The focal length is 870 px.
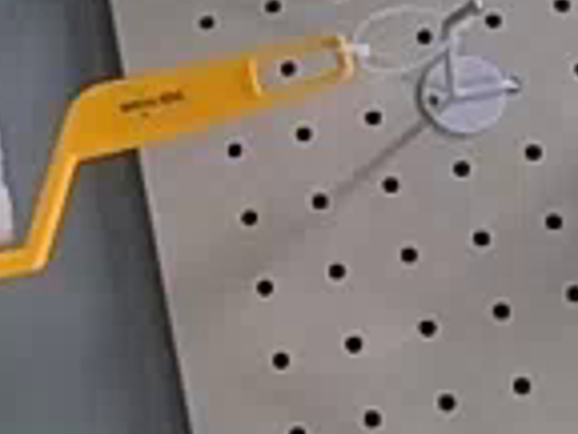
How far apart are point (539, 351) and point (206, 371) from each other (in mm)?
128

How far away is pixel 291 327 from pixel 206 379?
0.04m

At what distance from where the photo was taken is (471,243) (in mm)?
346

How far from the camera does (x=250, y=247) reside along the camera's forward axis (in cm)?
34.9

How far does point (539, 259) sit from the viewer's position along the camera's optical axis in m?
0.34

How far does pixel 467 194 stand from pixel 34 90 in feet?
0.66

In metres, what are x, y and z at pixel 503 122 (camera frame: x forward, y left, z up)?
(0.355, -0.085, 0.038)

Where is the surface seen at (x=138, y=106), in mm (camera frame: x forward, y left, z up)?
(276, 49, 35)

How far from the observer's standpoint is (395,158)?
354mm

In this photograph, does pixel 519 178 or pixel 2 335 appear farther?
pixel 2 335

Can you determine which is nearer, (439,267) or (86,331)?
(439,267)

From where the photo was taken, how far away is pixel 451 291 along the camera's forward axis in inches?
13.51

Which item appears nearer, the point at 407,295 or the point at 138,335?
the point at 407,295

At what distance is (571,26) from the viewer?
36.2cm

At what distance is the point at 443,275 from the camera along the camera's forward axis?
0.34m

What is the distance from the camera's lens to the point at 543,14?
1.193ft

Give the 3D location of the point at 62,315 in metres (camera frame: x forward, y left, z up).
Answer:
(0.379, 0.101, -0.044)

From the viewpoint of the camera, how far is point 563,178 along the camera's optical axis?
35.0 centimetres

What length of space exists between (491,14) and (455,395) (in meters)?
0.16

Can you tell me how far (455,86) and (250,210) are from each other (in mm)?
96
